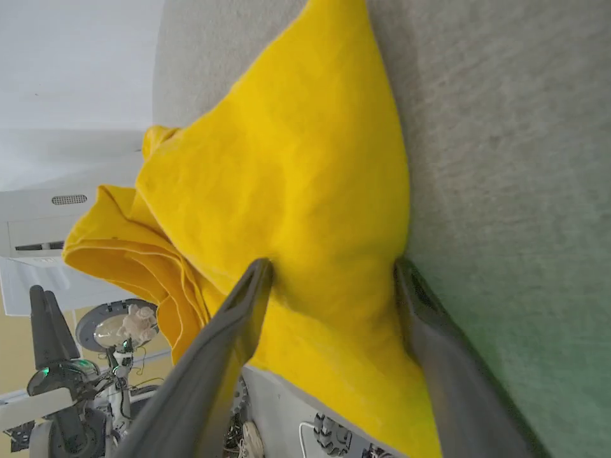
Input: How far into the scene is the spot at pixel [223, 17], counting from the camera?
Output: 20 cm
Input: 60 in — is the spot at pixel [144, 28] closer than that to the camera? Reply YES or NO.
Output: YES
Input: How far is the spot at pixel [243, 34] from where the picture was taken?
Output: 18 cm
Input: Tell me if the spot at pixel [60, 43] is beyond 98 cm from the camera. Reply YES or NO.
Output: NO
